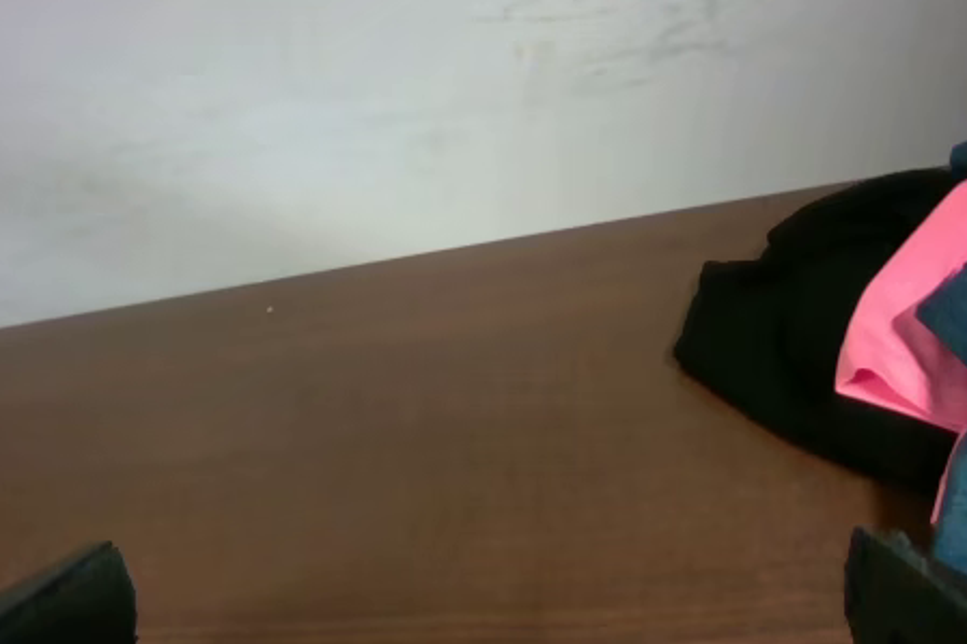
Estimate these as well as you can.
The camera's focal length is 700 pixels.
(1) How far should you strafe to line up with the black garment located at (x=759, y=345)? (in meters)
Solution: right: 0.154 m
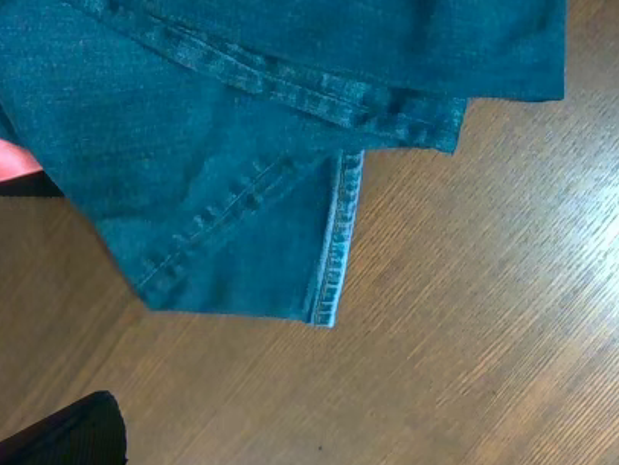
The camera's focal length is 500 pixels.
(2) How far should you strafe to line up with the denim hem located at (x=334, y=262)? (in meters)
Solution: left: 0.015 m
